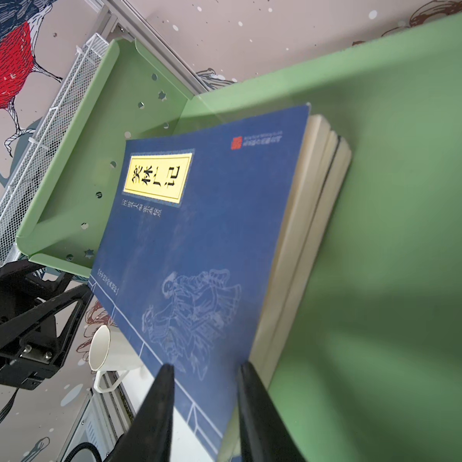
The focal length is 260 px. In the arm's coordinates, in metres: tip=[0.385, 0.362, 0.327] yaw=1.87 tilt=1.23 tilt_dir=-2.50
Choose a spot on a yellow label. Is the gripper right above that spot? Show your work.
Yellow label: pixel (156, 174)
Going straight down, the gripper lands at: (220, 377)
Gap right in the image: about -0.041 m
Gap up in the image: about 0.125 m
Image right, in the arm's axes = (cos(yaw), sin(yaw)) = (cos(1.87), sin(1.87)) = (-0.295, 0.956)
Image up, in the arm's axes = (-sin(yaw), cos(yaw)) = (-0.956, -0.295)
Move = gap right * image right + gap up * image up = -0.041 * (-0.295, 0.956) + 0.125 * (-0.956, -0.295) = (-0.107, -0.076) m
New position = tip + move = (0.385, 0.362) + (-0.107, -0.076) = (0.278, 0.286) m
Distance to move = sqrt((-0.107)^2 + (-0.076)^2) = 0.131 m
Lined up (within 0.02 m)? 0.131 >= 0.02, so no
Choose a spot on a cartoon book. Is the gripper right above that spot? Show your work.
Cartoon book: pixel (228, 193)
Going straight down, the gripper lands at: (220, 377)
Gap right in the image: about 0.020 m
Gap up in the image: about 0.070 m
Image right, in the arm's axes = (cos(yaw), sin(yaw)) = (cos(1.87), sin(1.87)) = (-0.295, 0.956)
Image up, in the arm's axes = (-sin(yaw), cos(yaw)) = (-0.956, -0.295)
Move = gap right * image right + gap up * image up = 0.020 * (-0.295, 0.956) + 0.070 * (-0.956, -0.295) = (-0.073, -0.002) m
New position = tip + move = (0.385, 0.362) + (-0.073, -0.002) = (0.312, 0.360) m
Distance to move = sqrt((-0.073)^2 + (-0.002)^2) = 0.073 m
Lined up (within 0.02 m)? 0.073 >= 0.02, so no
